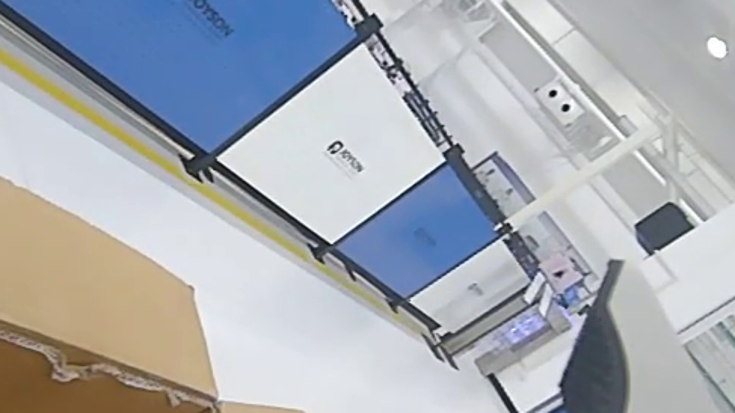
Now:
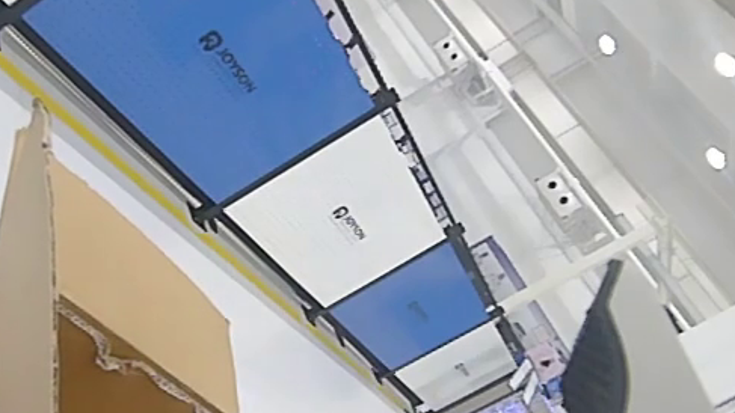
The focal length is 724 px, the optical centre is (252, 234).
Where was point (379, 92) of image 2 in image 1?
[361, 21]
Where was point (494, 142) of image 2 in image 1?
[489, 56]
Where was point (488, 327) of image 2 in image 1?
[497, 245]
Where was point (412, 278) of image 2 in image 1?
[416, 204]
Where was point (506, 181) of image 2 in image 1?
[505, 95]
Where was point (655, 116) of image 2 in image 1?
[652, 11]
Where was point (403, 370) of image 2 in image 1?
[417, 296]
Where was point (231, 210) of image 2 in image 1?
[224, 157]
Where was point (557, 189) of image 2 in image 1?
[558, 97]
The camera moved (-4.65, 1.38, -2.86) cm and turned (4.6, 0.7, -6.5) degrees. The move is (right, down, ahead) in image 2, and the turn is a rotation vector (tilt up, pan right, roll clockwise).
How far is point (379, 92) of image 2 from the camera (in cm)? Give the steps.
Match in image 1: (361, 21)
Lens distortion: small
Without the rotation = (361, 21) rotated by (-4.6, -0.7, 6.5) degrees = (370, 96)
Disparity in x = 370 - 379 = -9 px, too small to triangulate
Estimated depth: about 331.4 cm
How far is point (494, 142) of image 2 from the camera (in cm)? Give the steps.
Match in image 1: (489, 56)
Lens distortion: small
Without the rotation = (489, 56) rotated by (-4.6, -0.7, 6.5) degrees = (491, 144)
Disparity in x = 491 - 494 = -3 px, too small to triangulate
Estimated depth: about 932.9 cm
